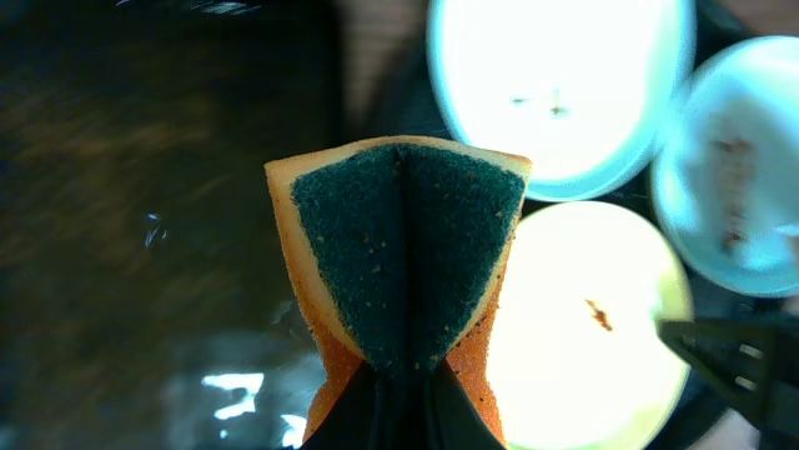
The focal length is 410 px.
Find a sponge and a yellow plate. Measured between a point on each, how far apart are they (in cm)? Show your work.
Sponge: pixel (397, 205), depth ≈ 8.1 cm
Yellow plate: pixel (587, 375), depth ≈ 27.8 cm
Offset across the image ≈ 16.7 cm
Depth offset = 27.8 − 8.1 = 19.7 cm
Straight-line distance = √(offset across the image² + depth offset²) = √(16.7² + 19.7²) = 25.8 cm
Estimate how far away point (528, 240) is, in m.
0.261
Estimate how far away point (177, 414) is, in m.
0.219
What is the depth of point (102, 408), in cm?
20.9
